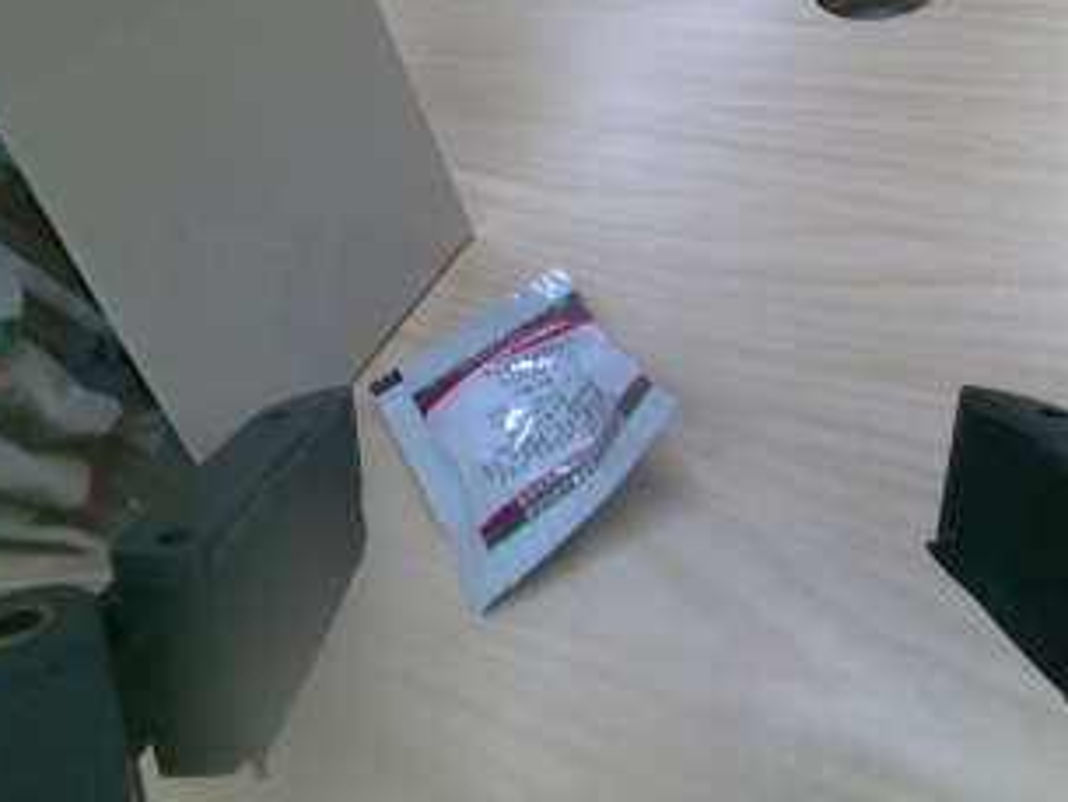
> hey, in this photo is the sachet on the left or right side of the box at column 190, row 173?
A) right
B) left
A) right
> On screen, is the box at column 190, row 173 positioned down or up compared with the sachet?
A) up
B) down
A) up
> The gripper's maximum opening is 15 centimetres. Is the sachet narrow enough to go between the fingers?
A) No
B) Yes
B) Yes
